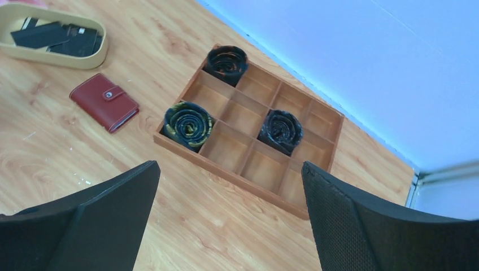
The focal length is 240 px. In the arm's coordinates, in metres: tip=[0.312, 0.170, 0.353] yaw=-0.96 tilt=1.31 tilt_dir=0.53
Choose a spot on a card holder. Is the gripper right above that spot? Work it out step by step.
Card holder: pixel (99, 96)
Where the gripper would land: (184, 219)
Gap right in the image ~ -0.182 m
Gap up in the image ~ 0.213 m
Image right, in the arm's axes = (cos(yaw), sin(yaw)) = (cos(-0.96), sin(-0.96)) = (0.574, -0.819)
Image up, in the arm's axes = (-sin(yaw), cos(yaw)) = (0.819, 0.574)
Move = gap right * image right + gap up * image up = -0.182 * (0.574, -0.819) + 0.213 * (0.819, 0.574) = (0.070, 0.271) m
New position = tip + move = (0.312, 0.170) + (0.070, 0.271) = (0.382, 0.441) m
Distance to move = sqrt(0.070**2 + 0.271**2) = 0.280 m
Lined up (within 0.02 m)? 0.280 >= 0.02, so no
